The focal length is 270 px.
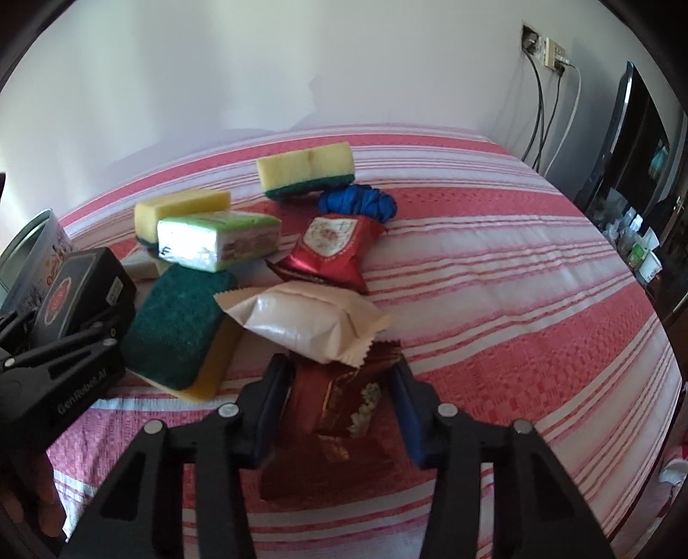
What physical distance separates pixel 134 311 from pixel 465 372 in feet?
0.672

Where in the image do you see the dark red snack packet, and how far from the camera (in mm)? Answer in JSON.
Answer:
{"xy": [340, 400], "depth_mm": 91}

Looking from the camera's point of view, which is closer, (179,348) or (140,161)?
(179,348)

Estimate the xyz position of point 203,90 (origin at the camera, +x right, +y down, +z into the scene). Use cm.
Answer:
(-19.2, -29.0, 26.0)

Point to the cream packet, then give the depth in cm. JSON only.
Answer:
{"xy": [310, 323], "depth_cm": 9.8}

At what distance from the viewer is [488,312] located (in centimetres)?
14.2

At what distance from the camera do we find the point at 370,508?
82mm

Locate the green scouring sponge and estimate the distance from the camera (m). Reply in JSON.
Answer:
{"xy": [176, 327], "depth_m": 0.104}

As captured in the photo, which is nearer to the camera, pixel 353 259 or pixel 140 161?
pixel 353 259

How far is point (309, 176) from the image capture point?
0.550 ft

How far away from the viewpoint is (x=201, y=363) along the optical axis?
99mm

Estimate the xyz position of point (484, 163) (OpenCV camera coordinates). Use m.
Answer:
(0.202, -0.177, 0.289)

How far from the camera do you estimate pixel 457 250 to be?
17.6 cm

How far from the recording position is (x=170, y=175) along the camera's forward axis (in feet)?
0.930

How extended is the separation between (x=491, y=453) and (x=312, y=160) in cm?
18.5

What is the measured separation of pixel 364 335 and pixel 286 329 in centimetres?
3.0

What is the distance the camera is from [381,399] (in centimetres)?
11.3

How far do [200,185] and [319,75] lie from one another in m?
0.240

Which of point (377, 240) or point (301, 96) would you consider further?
point (301, 96)

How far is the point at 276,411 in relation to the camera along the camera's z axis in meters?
0.085
